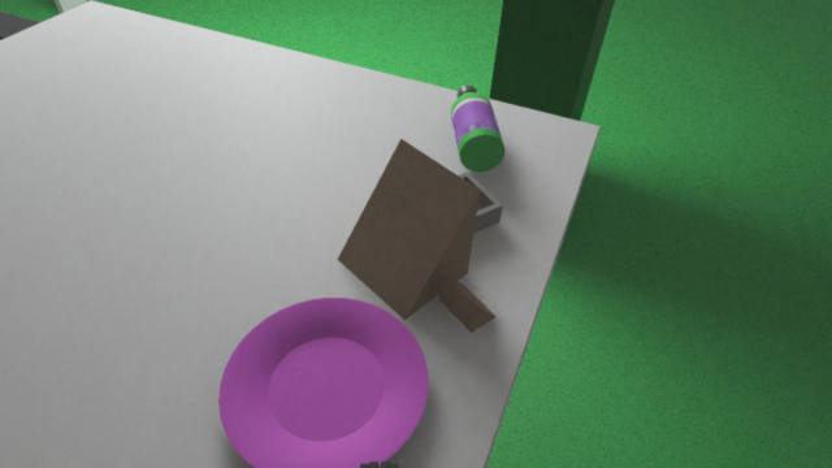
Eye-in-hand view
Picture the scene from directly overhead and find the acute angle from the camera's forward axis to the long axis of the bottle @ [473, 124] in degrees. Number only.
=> 6
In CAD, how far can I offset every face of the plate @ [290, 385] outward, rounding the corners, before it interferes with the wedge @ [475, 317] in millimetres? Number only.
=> 53
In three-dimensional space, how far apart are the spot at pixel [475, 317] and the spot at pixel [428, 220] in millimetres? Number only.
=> 104
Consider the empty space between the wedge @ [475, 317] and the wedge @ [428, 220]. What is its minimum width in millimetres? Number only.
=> 4
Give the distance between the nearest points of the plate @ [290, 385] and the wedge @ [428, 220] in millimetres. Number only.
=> 19
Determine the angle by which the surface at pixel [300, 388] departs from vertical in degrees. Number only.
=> 90
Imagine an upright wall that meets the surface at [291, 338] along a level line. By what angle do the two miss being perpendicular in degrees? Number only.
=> 23
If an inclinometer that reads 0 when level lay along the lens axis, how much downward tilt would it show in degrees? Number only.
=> 45
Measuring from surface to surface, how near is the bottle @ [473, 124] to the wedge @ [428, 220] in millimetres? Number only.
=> 120
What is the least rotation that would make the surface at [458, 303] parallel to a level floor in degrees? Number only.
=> 90
